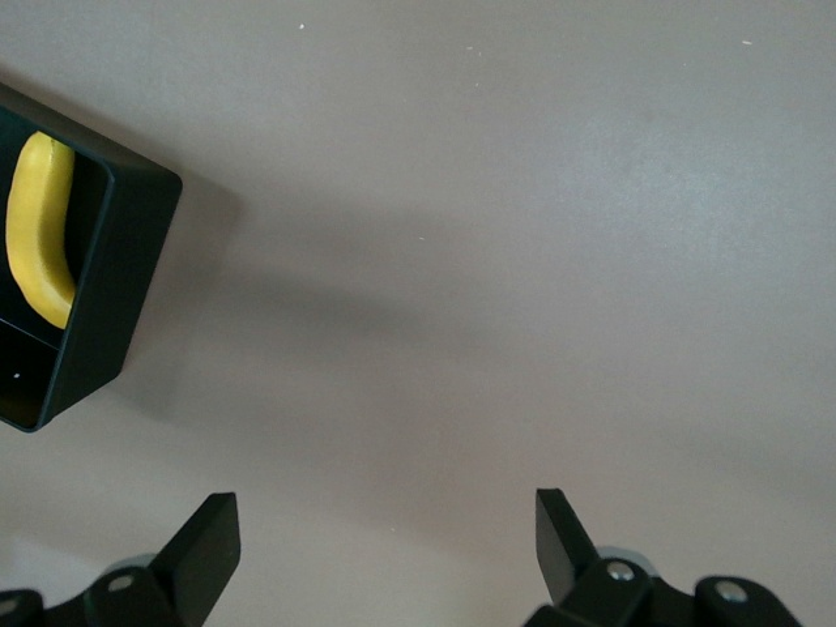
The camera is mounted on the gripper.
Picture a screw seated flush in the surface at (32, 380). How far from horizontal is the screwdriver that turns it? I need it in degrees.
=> 7
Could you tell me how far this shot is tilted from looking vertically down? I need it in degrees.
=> 15
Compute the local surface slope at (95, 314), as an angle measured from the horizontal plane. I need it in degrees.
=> 83
